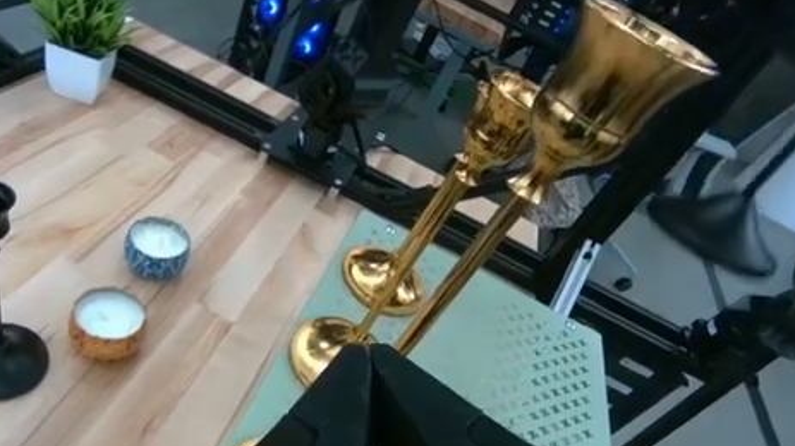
Question: Moving the candle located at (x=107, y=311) toward the small blue tealight cup: up or down, as seen in the picture?
Answer: up

Question: Should the small blue tealight cup go left or right if it is to be horizontally centred in this photo?
Answer: right

Question: if the fingers only open to 3 centimeters, is the candle narrow enough for them?
Answer: Nope.

